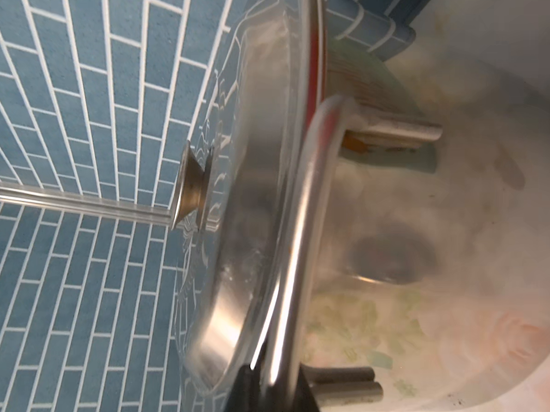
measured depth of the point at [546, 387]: 177 mm
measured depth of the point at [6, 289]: 636 mm
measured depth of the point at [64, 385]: 627 mm
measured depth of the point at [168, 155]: 581 mm
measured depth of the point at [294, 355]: 72 mm
